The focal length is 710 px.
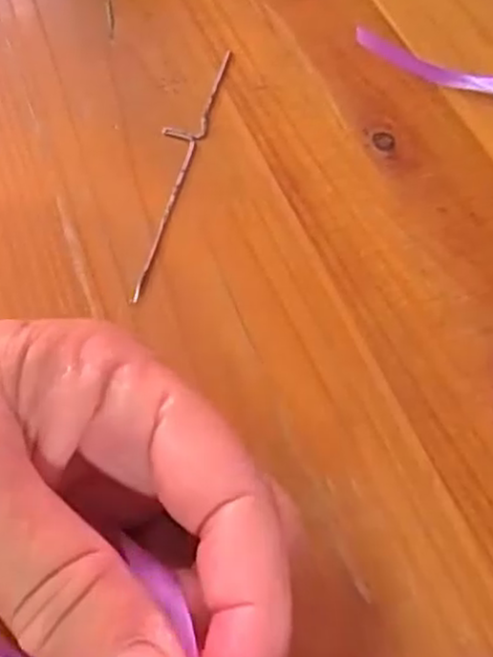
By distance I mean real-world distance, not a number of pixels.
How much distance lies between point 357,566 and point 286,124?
0.537 ft

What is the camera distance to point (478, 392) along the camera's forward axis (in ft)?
0.81

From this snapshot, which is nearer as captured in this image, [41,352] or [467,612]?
[41,352]

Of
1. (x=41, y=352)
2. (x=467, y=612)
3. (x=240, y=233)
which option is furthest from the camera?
(x=240, y=233)

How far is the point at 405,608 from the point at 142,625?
4.47 inches

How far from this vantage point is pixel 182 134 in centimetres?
27.8

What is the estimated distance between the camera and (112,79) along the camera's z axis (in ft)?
0.95

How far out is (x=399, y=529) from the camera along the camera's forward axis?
231 millimetres

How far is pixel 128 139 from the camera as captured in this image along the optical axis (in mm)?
277

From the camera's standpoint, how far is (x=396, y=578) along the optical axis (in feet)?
0.74

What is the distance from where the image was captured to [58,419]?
0.487 feet

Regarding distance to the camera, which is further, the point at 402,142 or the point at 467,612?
the point at 402,142

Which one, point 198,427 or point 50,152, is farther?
point 50,152

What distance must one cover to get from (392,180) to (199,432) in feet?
0.53

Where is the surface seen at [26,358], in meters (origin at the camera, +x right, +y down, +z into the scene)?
(-0.047, 0.006, 0.147)

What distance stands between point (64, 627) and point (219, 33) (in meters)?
0.26

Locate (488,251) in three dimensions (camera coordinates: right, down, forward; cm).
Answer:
(8.5, -3.0, 26.7)

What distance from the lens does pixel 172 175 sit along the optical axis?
0.889 feet

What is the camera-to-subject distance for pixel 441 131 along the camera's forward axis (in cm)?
28.8

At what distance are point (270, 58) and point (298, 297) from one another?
0.11m

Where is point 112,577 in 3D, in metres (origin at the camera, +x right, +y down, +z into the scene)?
(-0.025, 0.044, 0.135)

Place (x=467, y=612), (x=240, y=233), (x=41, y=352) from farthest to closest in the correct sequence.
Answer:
(x=240, y=233) → (x=467, y=612) → (x=41, y=352)

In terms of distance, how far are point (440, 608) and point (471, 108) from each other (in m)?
0.19
